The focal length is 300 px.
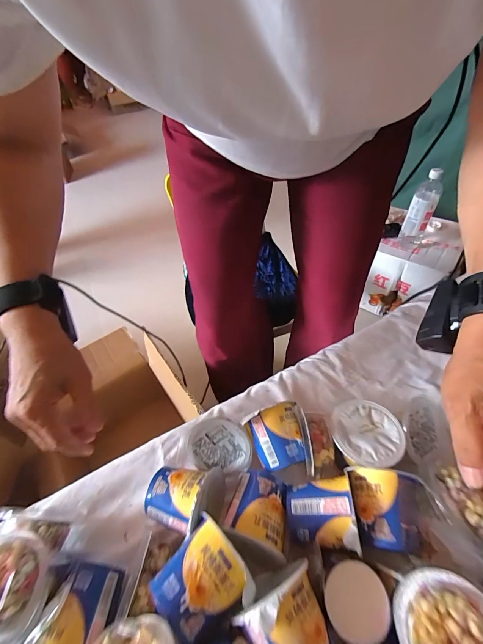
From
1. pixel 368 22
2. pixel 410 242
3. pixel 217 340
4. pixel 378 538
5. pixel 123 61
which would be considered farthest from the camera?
pixel 410 242

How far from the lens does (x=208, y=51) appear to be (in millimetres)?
186

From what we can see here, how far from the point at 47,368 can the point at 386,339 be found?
41.6 cm

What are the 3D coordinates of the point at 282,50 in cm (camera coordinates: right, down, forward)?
(2.4, -16.1, 17.8)

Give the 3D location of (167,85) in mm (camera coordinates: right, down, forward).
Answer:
(-51, -165, 209)

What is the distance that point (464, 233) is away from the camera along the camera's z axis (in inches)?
10.83

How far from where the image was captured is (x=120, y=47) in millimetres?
185

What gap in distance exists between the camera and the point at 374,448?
285mm

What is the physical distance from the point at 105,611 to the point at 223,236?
45.6cm

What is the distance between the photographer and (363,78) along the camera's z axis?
199 mm

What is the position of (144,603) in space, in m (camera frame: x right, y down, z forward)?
(-0.078, 0.226, 0.241)

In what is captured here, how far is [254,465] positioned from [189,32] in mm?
359

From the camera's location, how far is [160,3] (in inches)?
6.54

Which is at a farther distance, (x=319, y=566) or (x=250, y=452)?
(x=250, y=452)

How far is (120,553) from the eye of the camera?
0.299 m

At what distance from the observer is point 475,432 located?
20.6 centimetres

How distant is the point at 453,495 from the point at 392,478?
0.050 m

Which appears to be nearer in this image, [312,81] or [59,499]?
[312,81]

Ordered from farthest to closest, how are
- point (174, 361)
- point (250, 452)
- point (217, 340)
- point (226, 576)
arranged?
point (174, 361)
point (217, 340)
point (250, 452)
point (226, 576)

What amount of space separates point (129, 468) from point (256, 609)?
0.201 meters

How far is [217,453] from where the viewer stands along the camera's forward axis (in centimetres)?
32.8

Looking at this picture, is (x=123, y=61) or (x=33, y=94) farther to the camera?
(x=33, y=94)

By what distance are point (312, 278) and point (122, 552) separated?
451 mm
